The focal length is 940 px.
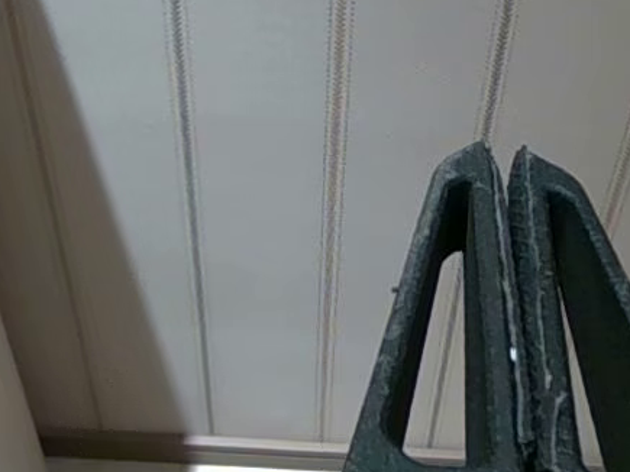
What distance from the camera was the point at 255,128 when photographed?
30.30 inches

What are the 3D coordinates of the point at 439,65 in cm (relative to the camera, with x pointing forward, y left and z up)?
(70.9, -9.7, 13.1)

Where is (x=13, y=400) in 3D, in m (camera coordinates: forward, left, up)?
(0.955, 0.291, -0.160)

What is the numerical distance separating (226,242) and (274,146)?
0.12 metres

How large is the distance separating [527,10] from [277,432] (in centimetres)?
57.9

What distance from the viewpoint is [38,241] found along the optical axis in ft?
2.91

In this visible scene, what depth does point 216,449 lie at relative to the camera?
3.541 ft

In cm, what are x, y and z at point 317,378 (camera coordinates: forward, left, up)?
(98.2, -0.6, -14.8)

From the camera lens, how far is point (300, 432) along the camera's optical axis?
3.444 ft

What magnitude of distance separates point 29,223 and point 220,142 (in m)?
0.21

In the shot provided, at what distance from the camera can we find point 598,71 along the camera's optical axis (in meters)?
0.69

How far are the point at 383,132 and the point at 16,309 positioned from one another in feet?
1.40

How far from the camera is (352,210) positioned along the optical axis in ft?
2.69

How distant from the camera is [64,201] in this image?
2.776 feet

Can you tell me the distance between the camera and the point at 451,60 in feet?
2.31

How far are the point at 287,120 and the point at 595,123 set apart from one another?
248 millimetres

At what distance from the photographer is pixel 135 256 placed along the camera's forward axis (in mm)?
885
